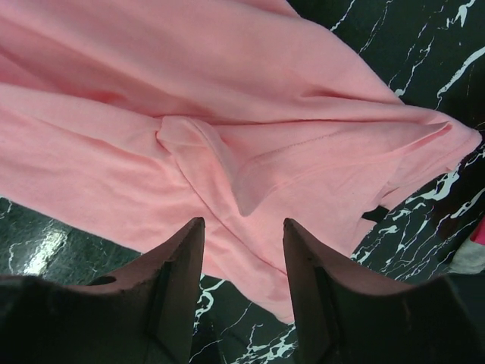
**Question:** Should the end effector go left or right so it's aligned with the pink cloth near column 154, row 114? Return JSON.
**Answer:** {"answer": "left"}

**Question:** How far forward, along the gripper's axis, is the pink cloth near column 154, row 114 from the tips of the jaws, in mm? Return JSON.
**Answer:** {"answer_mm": 53}

